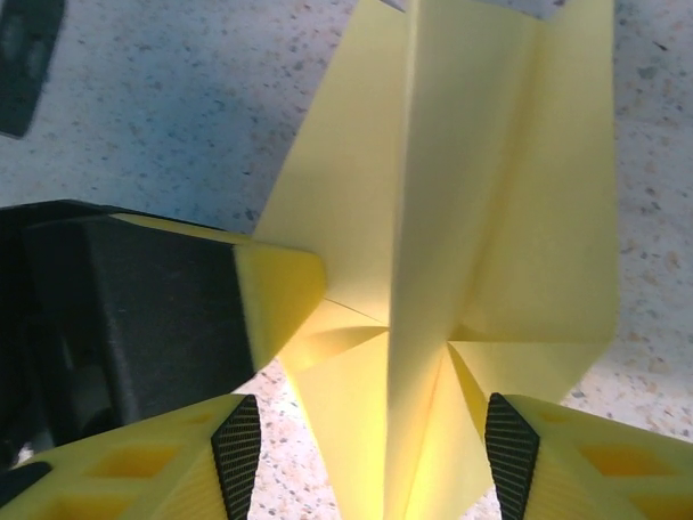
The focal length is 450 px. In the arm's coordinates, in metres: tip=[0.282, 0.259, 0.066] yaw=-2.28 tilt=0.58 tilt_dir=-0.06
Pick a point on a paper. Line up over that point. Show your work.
Paper: pixel (447, 180)
Where the gripper would land: (433, 357)
Error right in the image: about 0.005 m
Error up in the image: about 0.057 m
Image right, in the arm's axes = (cos(yaw), sin(yaw)) = (cos(-2.28), sin(-2.28)) = (-0.651, -0.759)
Image up, in the arm's axes = (-sin(yaw), cos(yaw)) = (0.759, -0.651)
Move = error right * image right + error up * image up = 0.005 * (-0.651, -0.759) + 0.057 * (0.759, -0.651) = (0.040, -0.041) m
New position = tip + move = (0.282, 0.259) + (0.040, -0.041) = (0.322, 0.218) m
Length of the move = sqrt(0.040^2 + (-0.041)^2) = 0.057 m
Lined up to begin with (within 0.02 m)? 0.057 >= 0.02, so no
